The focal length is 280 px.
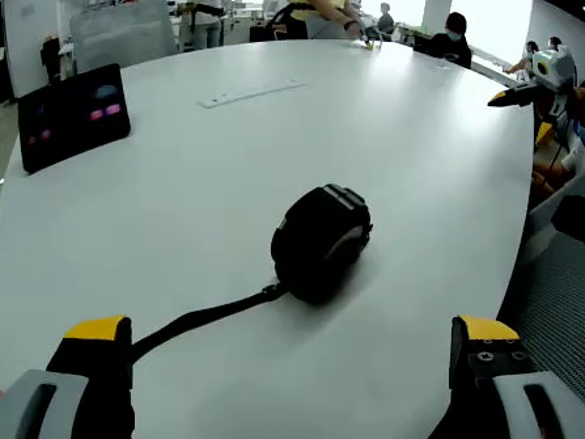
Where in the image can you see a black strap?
(203, 319)

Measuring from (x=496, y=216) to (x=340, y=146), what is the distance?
0.282m

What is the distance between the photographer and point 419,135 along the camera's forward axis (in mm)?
510

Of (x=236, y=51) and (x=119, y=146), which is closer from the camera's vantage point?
(x=119, y=146)

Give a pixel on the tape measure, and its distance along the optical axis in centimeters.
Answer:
(325, 243), 19.4 centimeters

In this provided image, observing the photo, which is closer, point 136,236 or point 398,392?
point 398,392

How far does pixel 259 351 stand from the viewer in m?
0.204

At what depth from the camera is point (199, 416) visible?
0.161 m

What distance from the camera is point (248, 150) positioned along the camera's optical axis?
1.352 feet

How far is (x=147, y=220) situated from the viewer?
0.959 ft

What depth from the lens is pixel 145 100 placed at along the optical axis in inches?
21.85

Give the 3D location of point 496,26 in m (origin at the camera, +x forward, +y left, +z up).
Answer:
(2.992, -3.664, 3.329)

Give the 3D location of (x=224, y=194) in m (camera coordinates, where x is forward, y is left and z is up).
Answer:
(0.336, 0.085, 0.030)

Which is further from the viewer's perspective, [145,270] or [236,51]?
[236,51]

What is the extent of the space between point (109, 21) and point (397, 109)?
1.125m

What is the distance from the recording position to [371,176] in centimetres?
38.8

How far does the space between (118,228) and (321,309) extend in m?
0.241

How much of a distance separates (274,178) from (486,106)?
3.038 feet

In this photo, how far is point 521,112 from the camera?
845 mm
